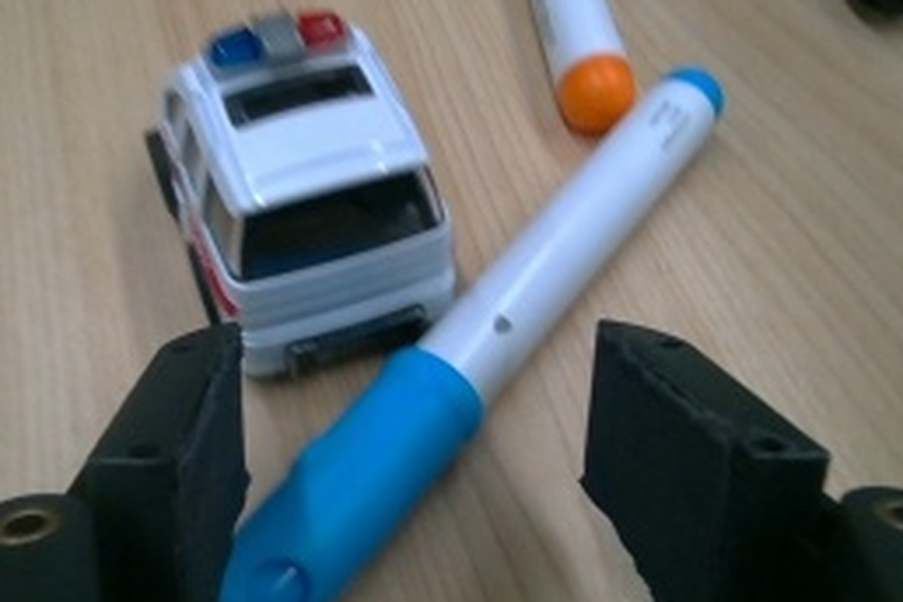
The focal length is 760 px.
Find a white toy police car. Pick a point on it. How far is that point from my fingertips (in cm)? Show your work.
Where the fingertips would meet: at (412, 370), depth ≈ 11.2 cm
White toy police car: at (302, 190), depth ≈ 10.1 cm
Forward = object depth - fingertip depth = 10.1 - 11.2 = -1.1 cm
Right of the fingertips ≈ -1.5 cm
Down from the fingertips ≈ -2.4 cm
Total distance = √(forward² + right² + down²) = √((-1.1)² + (-1.5)² + (-2.4)²) = 3.0 cm
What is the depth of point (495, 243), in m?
0.144
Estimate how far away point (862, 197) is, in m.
0.151
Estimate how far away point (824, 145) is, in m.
0.158
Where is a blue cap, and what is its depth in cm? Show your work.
Location: (358, 488)
Opposite edges: (294, 462), (383, 541)
Size in pixels = √((383 - 294)² + (541 - 462)²) = 119 px
Actual size ≈ 1.6 cm
Depth = focal length × actual size / size in pixels = 760 × 1.6 / 119 = 10.2 cm
